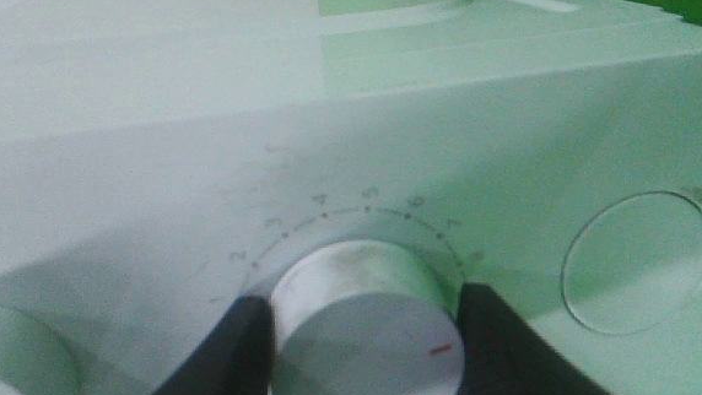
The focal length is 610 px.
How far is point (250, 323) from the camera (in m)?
0.10
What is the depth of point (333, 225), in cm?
11.5
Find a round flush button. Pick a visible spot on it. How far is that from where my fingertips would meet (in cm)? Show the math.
Where the fingertips would meet: pixel (375, 390), depth ≈ 11.6 cm
Round flush button: pixel (637, 260), depth ≈ 12.7 cm
Forward = object depth - fingertip depth = 12.7 - 11.6 = 1.1 cm
Right of the fingertips ≈ 5.4 cm
Down from the fingertips ≈ -2.3 cm
Distance = √(forward² + right² + down²) = √(1.1² + 5.4² + (-2.3)²) = 6.0 cm
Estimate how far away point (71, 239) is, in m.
0.11
